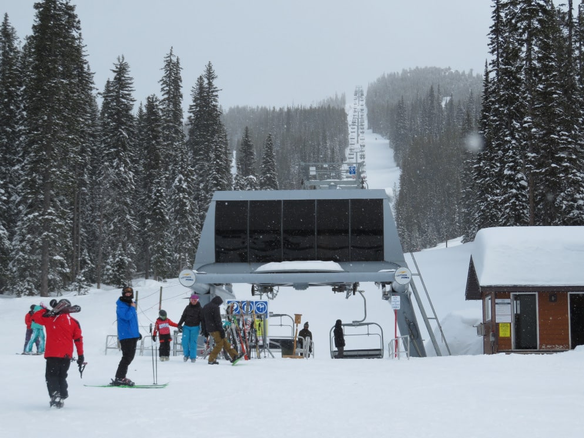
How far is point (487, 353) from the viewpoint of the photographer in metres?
20.2

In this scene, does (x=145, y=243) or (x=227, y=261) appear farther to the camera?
(x=145, y=243)

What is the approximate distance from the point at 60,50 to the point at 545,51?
27.9 metres

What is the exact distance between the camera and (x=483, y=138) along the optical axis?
4722cm

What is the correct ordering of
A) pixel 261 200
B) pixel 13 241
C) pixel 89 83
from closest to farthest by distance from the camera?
pixel 261 200
pixel 13 241
pixel 89 83

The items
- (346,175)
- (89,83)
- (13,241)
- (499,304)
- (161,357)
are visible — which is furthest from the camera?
(89,83)

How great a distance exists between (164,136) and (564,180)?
3934 centimetres

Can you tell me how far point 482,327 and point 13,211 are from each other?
34569mm

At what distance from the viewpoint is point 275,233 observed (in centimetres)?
2317

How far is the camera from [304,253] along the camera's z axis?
23.1 metres

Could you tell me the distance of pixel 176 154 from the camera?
6309 cm

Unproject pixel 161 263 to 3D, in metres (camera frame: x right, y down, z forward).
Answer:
(-10.55, 3.60, 53.31)

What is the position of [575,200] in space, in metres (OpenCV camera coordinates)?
(15.28, -1.00, 35.44)

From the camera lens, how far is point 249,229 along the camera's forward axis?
2319 centimetres

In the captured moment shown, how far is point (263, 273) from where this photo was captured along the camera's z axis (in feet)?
72.5

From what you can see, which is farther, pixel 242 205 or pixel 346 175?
pixel 346 175

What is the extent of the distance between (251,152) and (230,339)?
58.1m

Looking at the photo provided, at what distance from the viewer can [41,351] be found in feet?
63.4

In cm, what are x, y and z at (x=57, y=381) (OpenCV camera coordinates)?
(-292, 203, 819)

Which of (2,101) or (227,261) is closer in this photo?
(227,261)

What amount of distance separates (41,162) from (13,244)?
19.5 ft

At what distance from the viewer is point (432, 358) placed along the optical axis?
17.4 m

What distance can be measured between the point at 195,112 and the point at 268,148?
9654 mm
